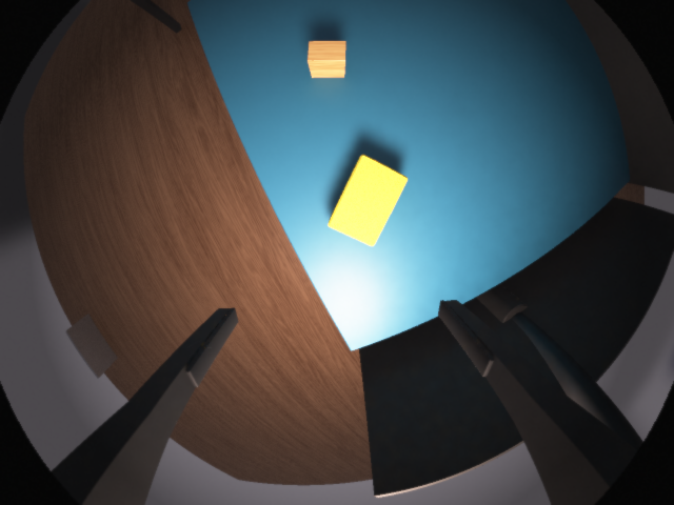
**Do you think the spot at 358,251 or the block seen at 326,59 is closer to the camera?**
That would be the block seen at 326,59.

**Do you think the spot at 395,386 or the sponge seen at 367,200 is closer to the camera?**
That would be the sponge seen at 367,200.

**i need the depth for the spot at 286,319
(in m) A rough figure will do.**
Depth: 1.29 m.

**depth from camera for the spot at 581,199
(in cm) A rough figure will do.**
Roughly 28 cm.

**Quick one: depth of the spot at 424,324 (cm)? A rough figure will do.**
Somewhere near 46 cm.

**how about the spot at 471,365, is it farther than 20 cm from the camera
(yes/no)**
Yes.

